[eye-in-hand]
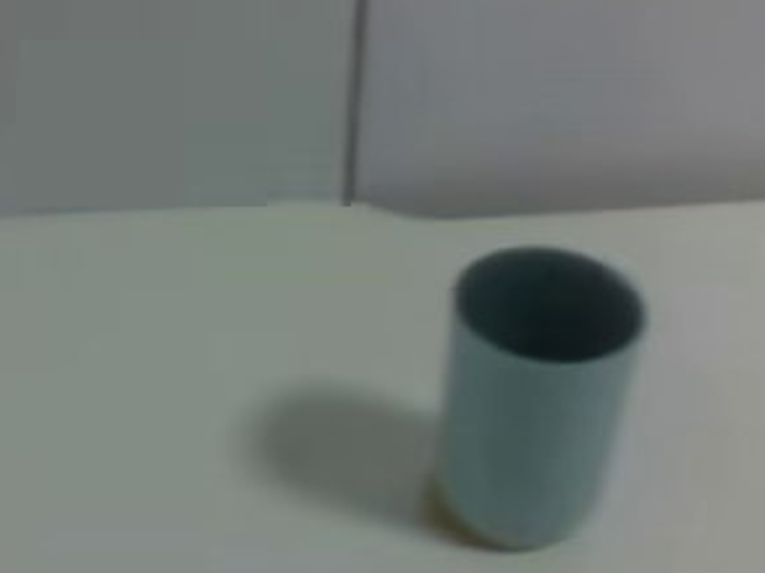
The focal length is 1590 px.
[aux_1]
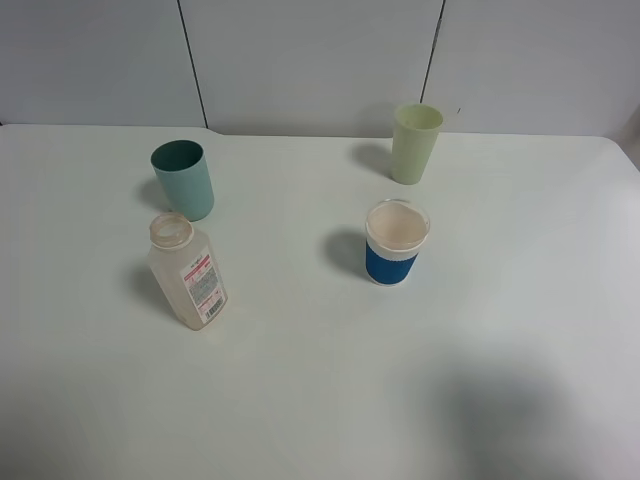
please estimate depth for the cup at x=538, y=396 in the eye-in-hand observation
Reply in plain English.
53.5 centimetres or so.
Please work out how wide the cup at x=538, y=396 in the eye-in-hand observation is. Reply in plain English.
Close to 6.0 centimetres.
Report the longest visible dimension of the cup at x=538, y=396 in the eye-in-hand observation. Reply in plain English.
Around 11.1 centimetres long.
